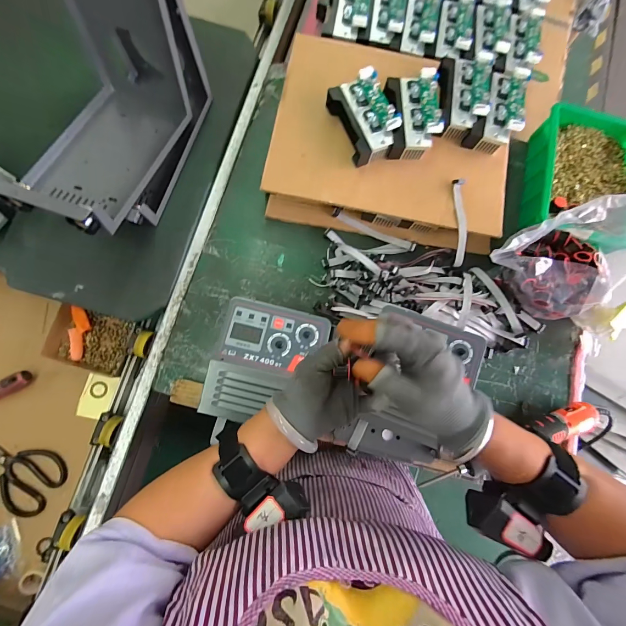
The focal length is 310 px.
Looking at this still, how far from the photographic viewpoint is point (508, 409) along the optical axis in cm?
52.8

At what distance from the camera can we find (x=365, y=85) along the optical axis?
0.492m

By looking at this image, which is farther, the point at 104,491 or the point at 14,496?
the point at 14,496

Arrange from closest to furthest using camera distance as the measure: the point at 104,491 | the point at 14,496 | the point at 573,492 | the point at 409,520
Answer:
the point at 573,492, the point at 409,520, the point at 104,491, the point at 14,496

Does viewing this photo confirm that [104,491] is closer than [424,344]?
No

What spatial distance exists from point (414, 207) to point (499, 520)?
42.5cm

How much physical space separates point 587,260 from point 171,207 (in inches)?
27.05

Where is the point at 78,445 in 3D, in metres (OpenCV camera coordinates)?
(-0.414, 0.234, 0.554)

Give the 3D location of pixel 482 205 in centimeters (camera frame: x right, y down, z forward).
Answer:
(28.9, -18.4, 53.5)

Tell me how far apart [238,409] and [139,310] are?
0.874ft

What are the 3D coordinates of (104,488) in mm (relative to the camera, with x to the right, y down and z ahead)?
(-312, 263, 471)

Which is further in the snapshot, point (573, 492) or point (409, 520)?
point (409, 520)

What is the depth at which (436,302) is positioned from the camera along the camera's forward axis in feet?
1.647

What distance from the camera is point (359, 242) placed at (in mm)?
570

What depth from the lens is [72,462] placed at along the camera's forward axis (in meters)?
0.546

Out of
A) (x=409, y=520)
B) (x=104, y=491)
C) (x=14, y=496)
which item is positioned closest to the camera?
(x=409, y=520)

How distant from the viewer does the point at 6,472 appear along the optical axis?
0.529m

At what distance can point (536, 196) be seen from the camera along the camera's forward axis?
0.547m

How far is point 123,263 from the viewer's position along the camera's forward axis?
531 millimetres

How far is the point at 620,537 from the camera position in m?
0.245

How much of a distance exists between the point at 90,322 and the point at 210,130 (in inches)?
16.24

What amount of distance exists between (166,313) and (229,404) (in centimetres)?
20.2

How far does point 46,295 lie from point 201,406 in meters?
0.348
